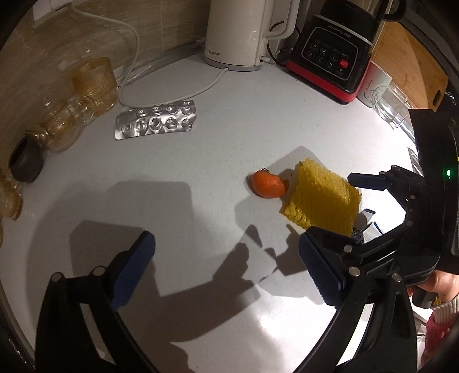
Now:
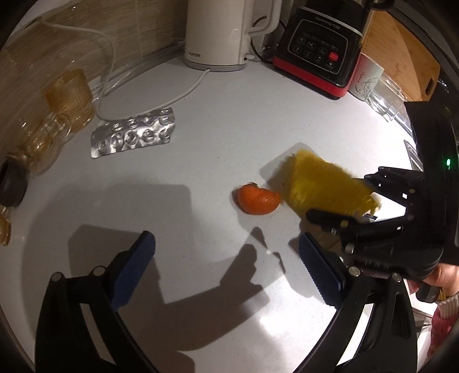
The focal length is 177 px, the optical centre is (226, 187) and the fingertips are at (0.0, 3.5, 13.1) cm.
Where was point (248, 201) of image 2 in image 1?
[261, 184]
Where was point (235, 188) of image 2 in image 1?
[249, 174]
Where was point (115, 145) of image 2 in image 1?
[139, 129]
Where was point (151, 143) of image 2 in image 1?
[173, 130]
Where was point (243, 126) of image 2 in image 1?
[258, 121]
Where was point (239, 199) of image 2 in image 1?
[253, 183]
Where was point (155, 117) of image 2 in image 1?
[178, 107]
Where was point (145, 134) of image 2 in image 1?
[168, 121]
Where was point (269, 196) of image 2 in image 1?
[279, 181]
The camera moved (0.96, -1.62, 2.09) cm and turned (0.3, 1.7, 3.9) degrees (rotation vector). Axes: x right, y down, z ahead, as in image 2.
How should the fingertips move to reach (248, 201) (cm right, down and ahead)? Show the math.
Same point in image 1: (261, 184)
Lens distortion: small
Corrected for the turn = (261, 184) rotated by (-0.3, -1.7, -3.9) degrees = (255, 183)
Disparity in y = 183 − 201 = -18 px
Pixels from centre = 183 − 187 = -4 px
Depth = (focal length × move down − pixels from centre × move ahead) / disparity = (177 × (-1.62) − (-4) × 2.09) / (-18) = (-286.74 − (-8.36)) / (-18) = -278.38 / (-18) = 15.5 cm
Right of the camera = (x − centre x) × depth / focal length = (248 − 226) × 15.5 / 177 = 1.9 cm
Down from the camera = (y − centre y) × depth / focal length = (201 − 187) × 15.5 / 177 = 1.2 cm
From the fingertips = (right, down, depth) − fingertips = (1.9, 1.2, 15.5) − (0.0, 3.5, 13.1) = (1.9, -2.3, 2.4) cm
Would the fingertips close on that exact spot? no
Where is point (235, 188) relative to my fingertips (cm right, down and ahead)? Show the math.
Same point in image 1: (249, 174)
Lens distortion: small
Corrected for the turn = (249, 174) rotated by (-0.3, -1.7, -3.9) degrees = (243, 174)
Disparity in y = 174 − 188 = -14 px
Pixels from centre = 174 − 187 = -13 px
Depth = (focal length × move down − pixels from centre × move ahead) / disparity = (177 × (-1.62) − (-13) × 2.09) / (-14) = (-286.74 − (-27.17)) / (-14) = -259.57 / (-14) = 18.5 cm
Right of the camera = (x − centre x) × depth / focal length = (235 − 226) × 18.5 / 177 = 0.9 cm
Down from the camera = (y − centre y) × depth / focal length = (188 − 187) × 18.5 / 177 = 0.1 cm
From the fingertips = (right, down, depth) − fingertips = (0.9, 0.1, 18.5) − (0.0, 3.5, 13.1) = (0.9, -3.4, 5.4) cm
Would the fingertips close on that exact spot? no
